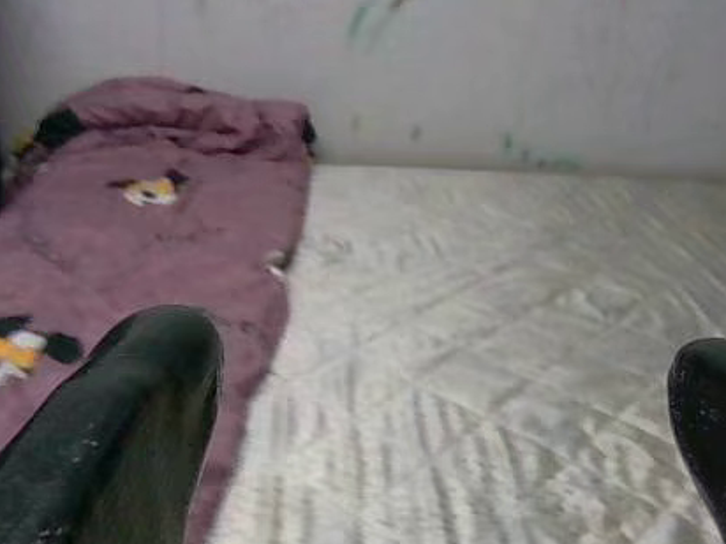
pixel column 610, row 402 z-depth (inches):
30
pixel column 522, row 386 z-depth (inches):
31
pixel column 99, row 252 z-depth (inches):
38
